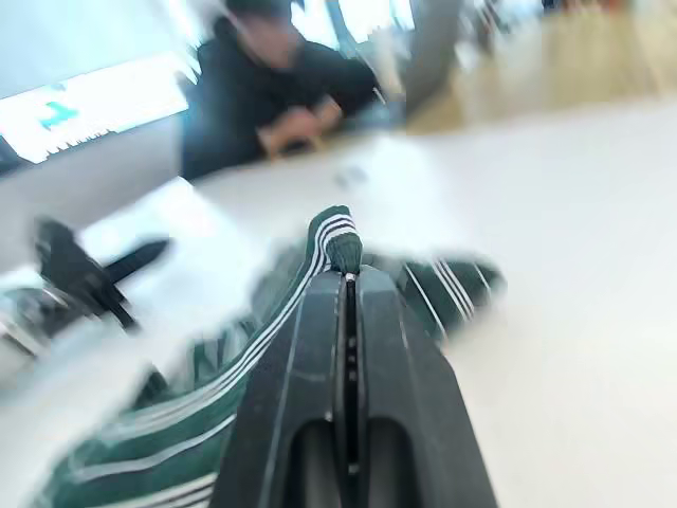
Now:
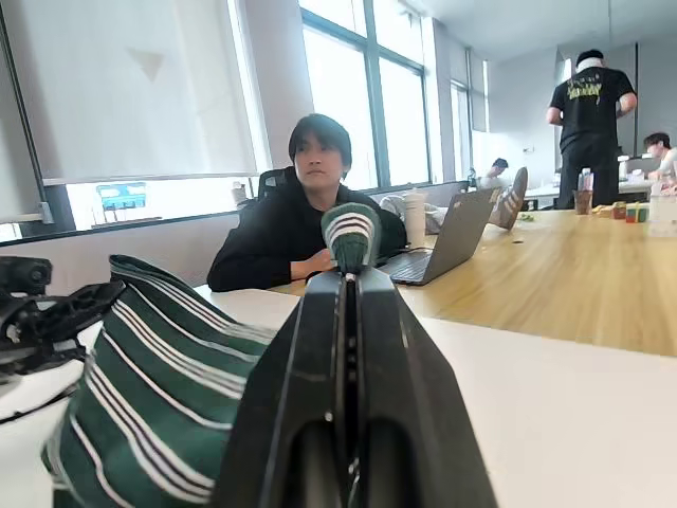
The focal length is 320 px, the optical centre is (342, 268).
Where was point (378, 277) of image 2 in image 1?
on the gripper
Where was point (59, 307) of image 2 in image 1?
moved
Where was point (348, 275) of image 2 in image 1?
on the gripper
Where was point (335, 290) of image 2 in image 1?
on the gripper
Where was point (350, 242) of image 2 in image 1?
on the gripper
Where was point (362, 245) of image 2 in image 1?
on the gripper
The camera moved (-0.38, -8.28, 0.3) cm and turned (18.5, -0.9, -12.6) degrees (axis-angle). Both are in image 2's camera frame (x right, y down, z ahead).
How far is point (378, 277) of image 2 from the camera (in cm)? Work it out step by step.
Same point in image 1: it moves with the camera, so can't triangulate
Depth by eye ≈ 8.7 cm
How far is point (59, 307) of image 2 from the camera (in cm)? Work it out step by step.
Same point in image 1: it moved, so can't triangulate
Depth by eye ≈ 26.5 cm
